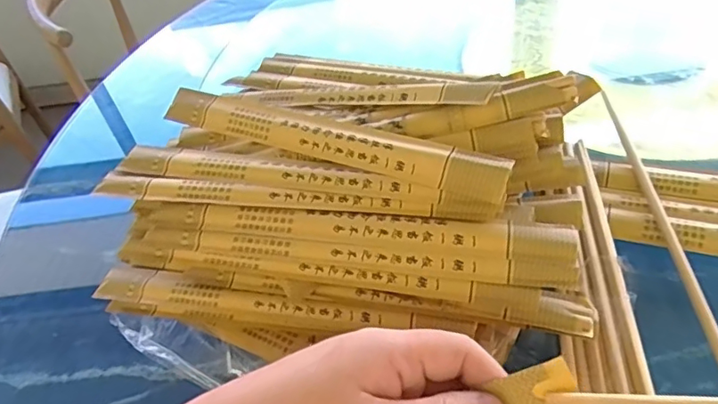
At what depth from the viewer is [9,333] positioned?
0.438 m

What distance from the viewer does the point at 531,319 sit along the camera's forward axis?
0.299 meters

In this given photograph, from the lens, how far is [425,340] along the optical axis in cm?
24.3

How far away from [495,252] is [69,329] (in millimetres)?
343

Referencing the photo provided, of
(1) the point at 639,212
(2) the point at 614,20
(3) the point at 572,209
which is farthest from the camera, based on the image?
(2) the point at 614,20

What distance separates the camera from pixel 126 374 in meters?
0.399

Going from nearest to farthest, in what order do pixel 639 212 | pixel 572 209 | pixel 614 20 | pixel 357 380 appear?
1. pixel 357 380
2. pixel 572 209
3. pixel 639 212
4. pixel 614 20

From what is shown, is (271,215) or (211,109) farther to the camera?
(211,109)

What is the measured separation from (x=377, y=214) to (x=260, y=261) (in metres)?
0.078

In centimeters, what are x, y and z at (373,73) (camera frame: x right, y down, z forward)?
(1.3, -11.2, 46.9)

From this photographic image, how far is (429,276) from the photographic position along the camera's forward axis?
0.312 metres

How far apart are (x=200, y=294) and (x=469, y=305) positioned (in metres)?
0.180

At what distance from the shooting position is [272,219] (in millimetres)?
339

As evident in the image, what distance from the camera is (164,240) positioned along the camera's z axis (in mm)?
350

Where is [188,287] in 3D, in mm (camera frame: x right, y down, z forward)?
(-116, 59, 367)

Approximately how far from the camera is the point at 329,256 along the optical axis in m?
0.325

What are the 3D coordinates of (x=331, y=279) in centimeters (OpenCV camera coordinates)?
(-1.7, 4.7, 32.7)

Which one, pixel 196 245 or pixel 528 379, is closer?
pixel 528 379

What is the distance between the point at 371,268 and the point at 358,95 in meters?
0.139

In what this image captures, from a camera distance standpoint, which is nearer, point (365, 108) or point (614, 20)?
point (365, 108)

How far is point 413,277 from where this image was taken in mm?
315

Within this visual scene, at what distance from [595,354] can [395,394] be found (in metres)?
0.138

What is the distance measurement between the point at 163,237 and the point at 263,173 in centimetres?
7.7
